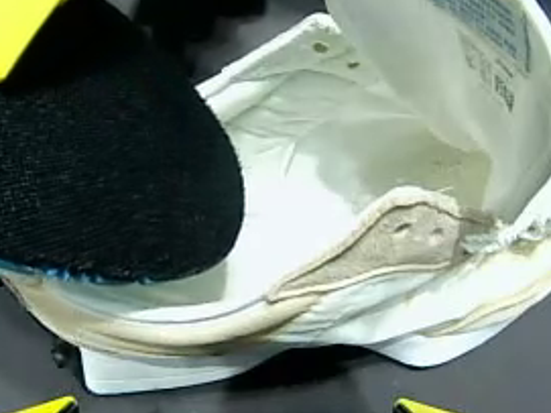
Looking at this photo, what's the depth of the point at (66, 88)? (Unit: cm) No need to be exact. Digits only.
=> 9
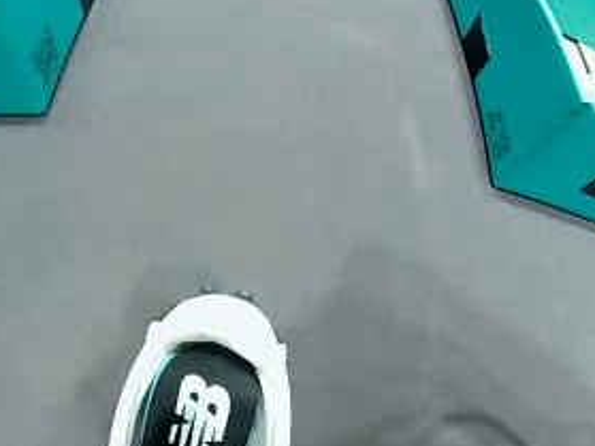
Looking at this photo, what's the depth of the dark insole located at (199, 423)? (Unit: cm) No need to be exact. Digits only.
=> 22
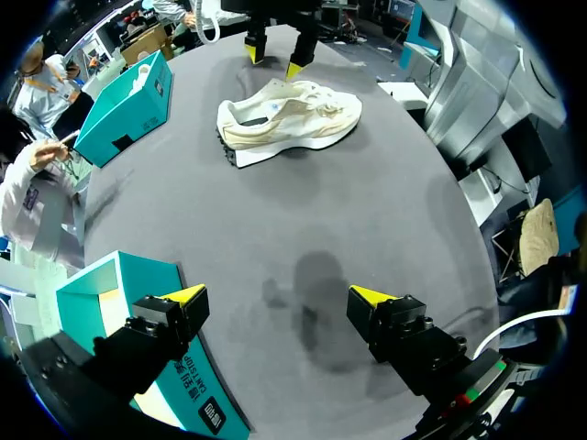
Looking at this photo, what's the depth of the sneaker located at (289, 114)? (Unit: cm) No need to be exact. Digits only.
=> 27
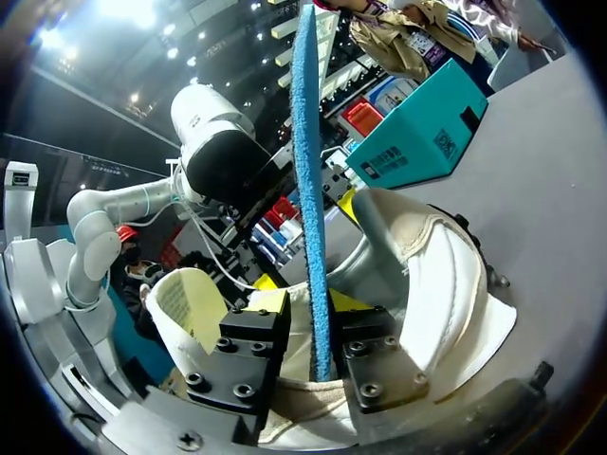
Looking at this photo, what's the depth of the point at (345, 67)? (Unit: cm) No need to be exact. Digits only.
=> 667
